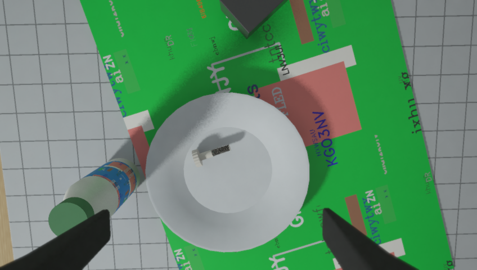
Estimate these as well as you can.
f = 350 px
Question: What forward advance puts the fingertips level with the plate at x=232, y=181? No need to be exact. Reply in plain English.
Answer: 9 in from the fingertips.

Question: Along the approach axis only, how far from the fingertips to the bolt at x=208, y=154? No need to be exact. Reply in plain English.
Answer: About 8 in along the axis.

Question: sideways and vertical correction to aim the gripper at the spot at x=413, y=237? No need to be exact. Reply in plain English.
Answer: 8 in right and 4 in down to line up with the spot at x=413, y=237.

